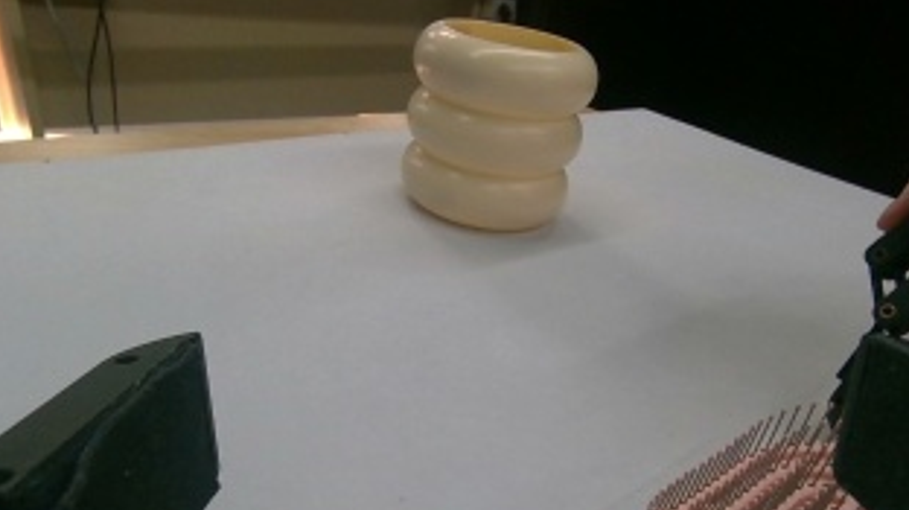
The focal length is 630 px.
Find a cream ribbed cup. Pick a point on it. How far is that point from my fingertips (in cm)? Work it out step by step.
Where the fingertips would meet: pixel (511, 386), depth ≈ 11.4 cm
Cream ribbed cup: pixel (505, 74), depth ≈ 31.7 cm
Forward = object depth - fingertip depth = 31.7 - 11.4 = 20.3 cm
Right of the fingertips ≈ 1.4 cm
Down from the fingertips ≈ -14.3 cm
Straight-line distance = sqrt(forward^2 + right^2 + down^2) = sqrt(20.3^2 + 1.4^2 + (-14.3)^2) = 24.9 cm
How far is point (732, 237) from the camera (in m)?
0.426
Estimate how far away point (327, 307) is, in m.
0.279
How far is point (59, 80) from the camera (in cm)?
130.6
